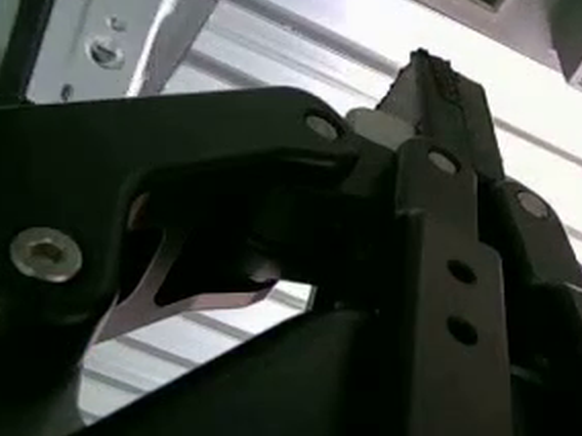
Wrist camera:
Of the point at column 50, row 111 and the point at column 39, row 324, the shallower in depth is the point at column 39, row 324.
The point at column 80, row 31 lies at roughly 20.8 cm from the camera.
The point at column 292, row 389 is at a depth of 8.0 cm.
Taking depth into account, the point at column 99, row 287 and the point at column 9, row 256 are 0.8 cm apart.
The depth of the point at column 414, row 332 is 8.2 cm.
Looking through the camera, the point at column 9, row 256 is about 7.7 cm away.
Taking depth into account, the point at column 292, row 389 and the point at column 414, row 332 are 1.4 cm apart.
